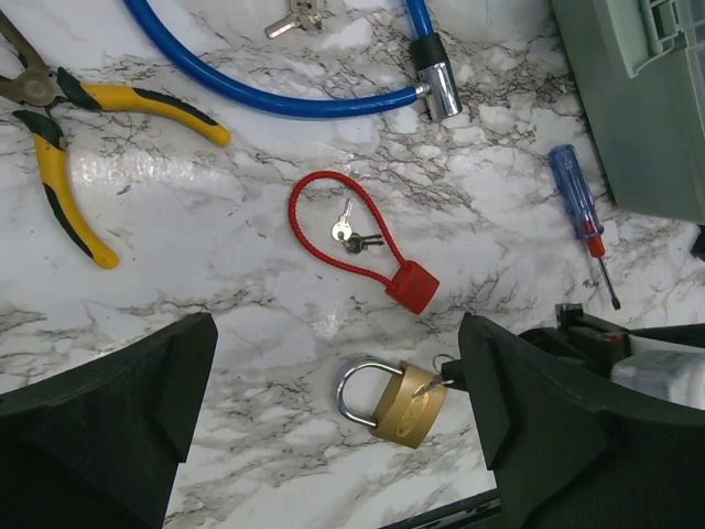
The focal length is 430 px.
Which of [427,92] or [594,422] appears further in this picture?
[427,92]

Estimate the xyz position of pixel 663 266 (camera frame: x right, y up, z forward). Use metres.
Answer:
(0.362, 0.004, 0.503)

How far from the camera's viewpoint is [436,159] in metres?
0.356

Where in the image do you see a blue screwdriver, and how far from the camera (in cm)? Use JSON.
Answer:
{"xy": [577, 192], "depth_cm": 40.5}

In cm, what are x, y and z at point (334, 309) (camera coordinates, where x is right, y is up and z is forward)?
(-1.7, -3.1, 34.1)

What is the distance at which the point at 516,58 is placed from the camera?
0.372 m

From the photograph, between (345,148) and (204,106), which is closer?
(204,106)

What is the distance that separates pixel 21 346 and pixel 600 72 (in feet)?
1.568

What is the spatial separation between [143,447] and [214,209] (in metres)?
0.214

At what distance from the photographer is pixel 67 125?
0.252 metres

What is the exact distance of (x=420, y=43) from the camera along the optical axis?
1.038 feet

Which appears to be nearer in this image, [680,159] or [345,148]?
[345,148]

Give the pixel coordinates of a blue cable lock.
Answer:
(277,98)

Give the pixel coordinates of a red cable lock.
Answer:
(364, 248)

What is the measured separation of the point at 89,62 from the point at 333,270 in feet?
0.668

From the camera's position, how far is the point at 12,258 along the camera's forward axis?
0.252m

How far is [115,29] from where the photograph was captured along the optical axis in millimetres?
254

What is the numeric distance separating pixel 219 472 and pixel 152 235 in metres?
0.184

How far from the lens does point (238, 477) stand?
33.1cm

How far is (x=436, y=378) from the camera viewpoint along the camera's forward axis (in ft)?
1.229
